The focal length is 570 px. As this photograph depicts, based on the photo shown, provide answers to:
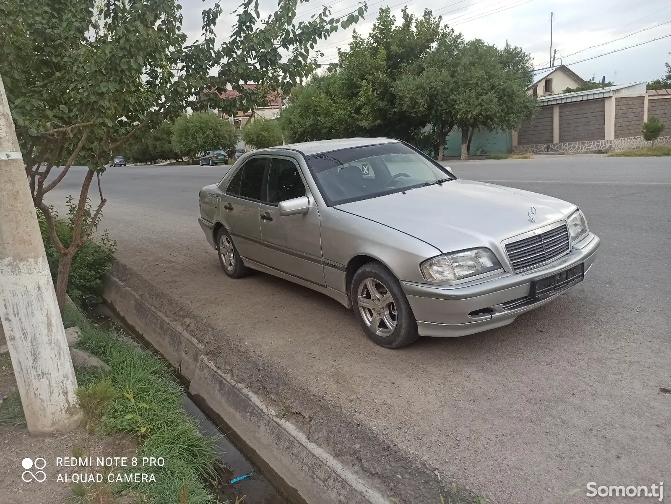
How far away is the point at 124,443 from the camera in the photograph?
11.8ft

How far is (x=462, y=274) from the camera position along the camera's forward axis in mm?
3920

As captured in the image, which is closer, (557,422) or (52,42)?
(557,422)

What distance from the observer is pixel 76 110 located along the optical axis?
5.43 metres

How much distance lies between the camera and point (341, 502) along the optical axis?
3.09 meters

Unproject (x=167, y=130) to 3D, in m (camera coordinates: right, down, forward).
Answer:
(-2.24, -1.61, 7.57)

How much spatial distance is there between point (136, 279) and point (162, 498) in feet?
16.8

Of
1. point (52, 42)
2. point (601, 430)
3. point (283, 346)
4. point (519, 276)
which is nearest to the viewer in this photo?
point (601, 430)

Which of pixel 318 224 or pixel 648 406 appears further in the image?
pixel 318 224

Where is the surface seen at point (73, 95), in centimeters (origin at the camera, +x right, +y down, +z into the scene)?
(-250, -149, 544)

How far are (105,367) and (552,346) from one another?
347cm

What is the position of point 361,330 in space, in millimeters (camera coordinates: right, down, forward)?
(224, 678, 4953)

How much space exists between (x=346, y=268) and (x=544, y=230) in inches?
61.3

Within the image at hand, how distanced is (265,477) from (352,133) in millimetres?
33651

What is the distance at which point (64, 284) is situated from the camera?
6285 mm

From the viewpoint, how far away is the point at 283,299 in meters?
6.08

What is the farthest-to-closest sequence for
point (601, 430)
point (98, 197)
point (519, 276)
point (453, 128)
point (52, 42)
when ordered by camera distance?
point (453, 128) → point (98, 197) → point (52, 42) → point (519, 276) → point (601, 430)

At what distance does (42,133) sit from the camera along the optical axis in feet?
16.7

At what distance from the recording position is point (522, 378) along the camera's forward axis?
374cm

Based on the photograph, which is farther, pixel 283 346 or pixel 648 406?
pixel 283 346

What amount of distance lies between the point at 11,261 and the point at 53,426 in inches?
42.2

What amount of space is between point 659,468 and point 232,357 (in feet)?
10.5

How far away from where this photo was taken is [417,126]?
1371 inches
